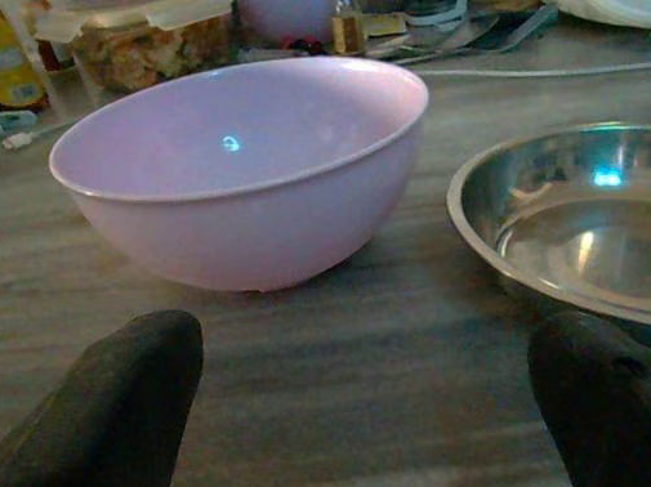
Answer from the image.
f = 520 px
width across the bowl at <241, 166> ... 11.6 centimetres
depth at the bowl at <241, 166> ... 25.7 centimetres
